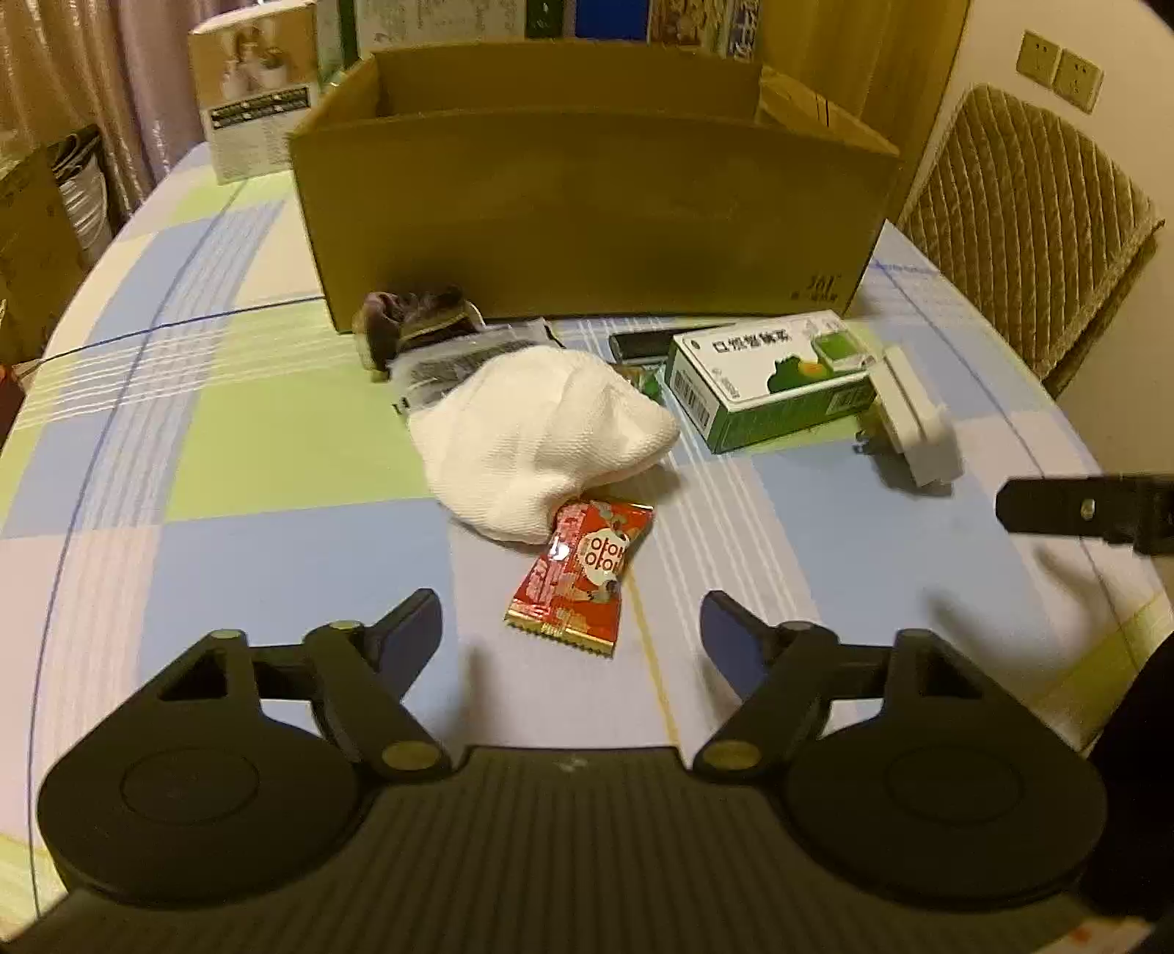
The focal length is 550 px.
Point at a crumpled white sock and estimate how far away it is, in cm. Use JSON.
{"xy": [536, 441], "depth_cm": 21.0}
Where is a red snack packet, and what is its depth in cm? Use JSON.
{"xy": [584, 577], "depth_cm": 20.1}
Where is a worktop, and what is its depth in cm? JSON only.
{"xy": [257, 456], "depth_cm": 24.3}
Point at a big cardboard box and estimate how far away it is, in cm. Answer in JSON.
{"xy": [595, 213], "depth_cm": 26.0}
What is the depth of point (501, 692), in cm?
18.6
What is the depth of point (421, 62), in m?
0.33
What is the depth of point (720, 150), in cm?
23.4
